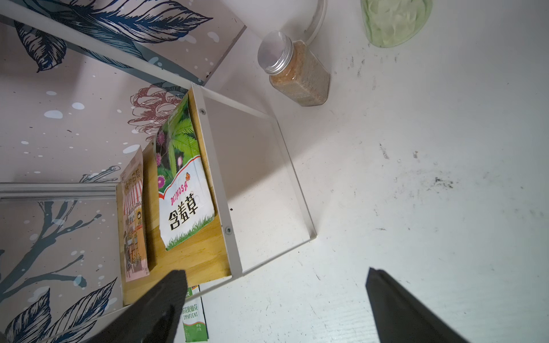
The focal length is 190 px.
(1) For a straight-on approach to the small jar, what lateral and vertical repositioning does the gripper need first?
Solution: 0.028 metres to the right and 0.076 metres up
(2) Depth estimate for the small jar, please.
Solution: 0.235 metres
